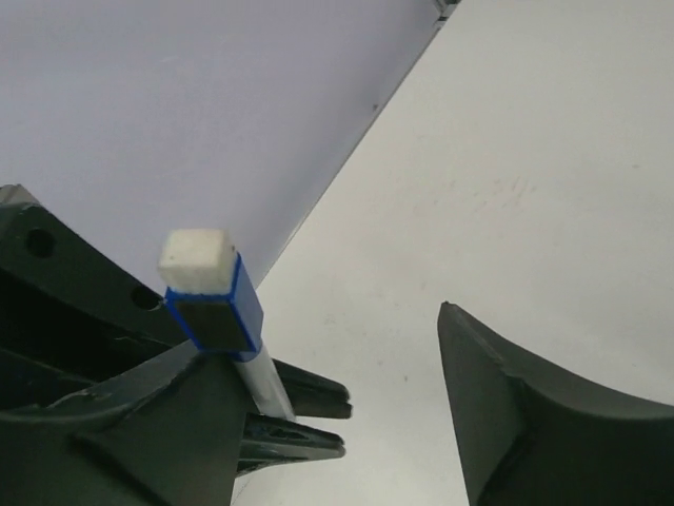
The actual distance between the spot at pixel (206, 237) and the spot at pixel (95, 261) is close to 6.6 cm.
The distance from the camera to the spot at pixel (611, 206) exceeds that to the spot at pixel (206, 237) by 25.6 cm.
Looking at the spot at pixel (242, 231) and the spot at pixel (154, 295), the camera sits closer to the spot at pixel (154, 295).
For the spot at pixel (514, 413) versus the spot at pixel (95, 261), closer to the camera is the spot at pixel (514, 413).
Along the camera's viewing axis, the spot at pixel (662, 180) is 32.6 cm out.
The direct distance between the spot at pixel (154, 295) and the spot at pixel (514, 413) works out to 11.4 cm.
